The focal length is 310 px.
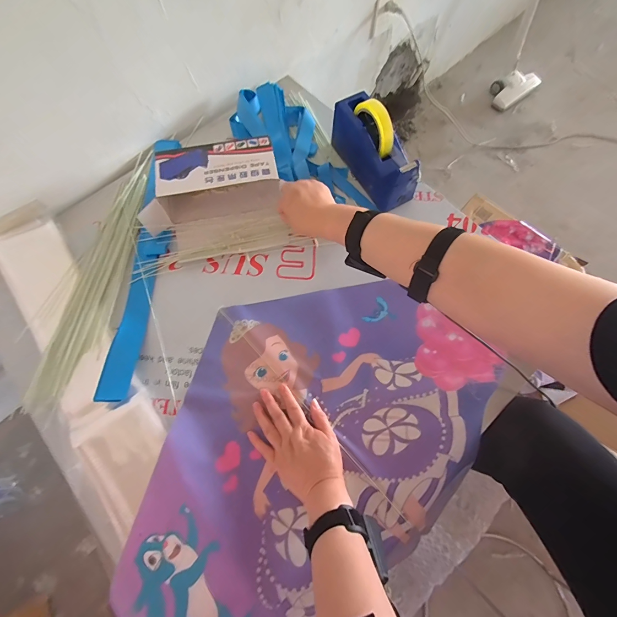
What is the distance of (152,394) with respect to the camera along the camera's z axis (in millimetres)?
486

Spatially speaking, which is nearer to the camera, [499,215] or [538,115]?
[499,215]

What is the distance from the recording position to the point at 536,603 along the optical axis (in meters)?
0.738

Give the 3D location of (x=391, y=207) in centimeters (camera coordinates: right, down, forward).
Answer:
(16.1, -19.4, 60.3)

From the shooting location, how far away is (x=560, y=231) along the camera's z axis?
1095 mm

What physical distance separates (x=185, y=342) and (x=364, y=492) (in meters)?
0.357

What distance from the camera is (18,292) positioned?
1.724 feet

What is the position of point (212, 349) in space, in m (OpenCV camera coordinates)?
(-0.159, 0.068, 0.518)

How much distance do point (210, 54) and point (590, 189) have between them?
128.5 cm

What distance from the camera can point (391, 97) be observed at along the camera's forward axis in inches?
53.74

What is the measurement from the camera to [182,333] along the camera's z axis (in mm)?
526

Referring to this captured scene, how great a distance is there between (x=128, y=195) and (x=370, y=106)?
0.473 metres

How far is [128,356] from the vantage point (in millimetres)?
498

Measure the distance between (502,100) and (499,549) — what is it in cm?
150.5

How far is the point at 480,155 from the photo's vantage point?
1.204 meters

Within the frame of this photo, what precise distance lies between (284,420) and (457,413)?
263 mm

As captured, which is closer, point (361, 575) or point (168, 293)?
point (361, 575)

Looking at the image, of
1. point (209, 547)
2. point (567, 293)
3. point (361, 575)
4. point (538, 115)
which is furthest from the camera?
point (538, 115)

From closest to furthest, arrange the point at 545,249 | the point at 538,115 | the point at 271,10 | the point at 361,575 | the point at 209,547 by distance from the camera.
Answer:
the point at 361,575 → the point at 209,547 → the point at 271,10 → the point at 545,249 → the point at 538,115

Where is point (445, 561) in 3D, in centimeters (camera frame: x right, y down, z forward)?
(33.1, 61.1, 75.6)

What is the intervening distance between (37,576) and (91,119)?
1.039 meters

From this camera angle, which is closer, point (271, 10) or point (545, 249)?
point (271, 10)

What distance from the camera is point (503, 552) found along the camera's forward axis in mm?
777
